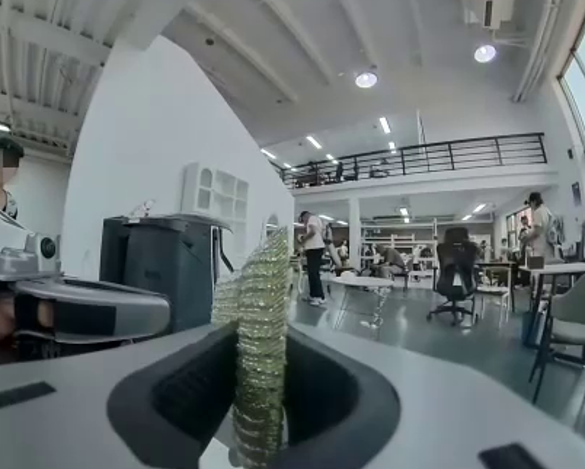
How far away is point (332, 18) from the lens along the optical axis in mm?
3837

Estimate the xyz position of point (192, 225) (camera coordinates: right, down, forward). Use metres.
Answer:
(-0.567, -0.049, 1.164)

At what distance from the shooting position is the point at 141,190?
1.921 meters

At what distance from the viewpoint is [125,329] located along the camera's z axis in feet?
0.358

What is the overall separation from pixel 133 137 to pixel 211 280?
70.11 inches

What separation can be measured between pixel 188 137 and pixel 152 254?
6.748ft

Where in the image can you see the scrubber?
(264, 290)

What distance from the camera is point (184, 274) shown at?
3.666ft

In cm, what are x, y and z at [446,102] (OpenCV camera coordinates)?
(419.8, -335.0, 472.7)

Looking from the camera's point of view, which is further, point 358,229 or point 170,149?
point 358,229

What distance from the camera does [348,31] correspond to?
13.612 ft

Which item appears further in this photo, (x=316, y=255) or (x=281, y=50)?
(x=281, y=50)

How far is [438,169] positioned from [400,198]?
1234 millimetres

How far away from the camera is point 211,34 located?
372.2cm

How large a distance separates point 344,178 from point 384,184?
127.6cm

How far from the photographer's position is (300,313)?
3.018 metres

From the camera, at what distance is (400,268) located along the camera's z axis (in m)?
4.698

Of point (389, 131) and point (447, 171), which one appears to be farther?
point (389, 131)
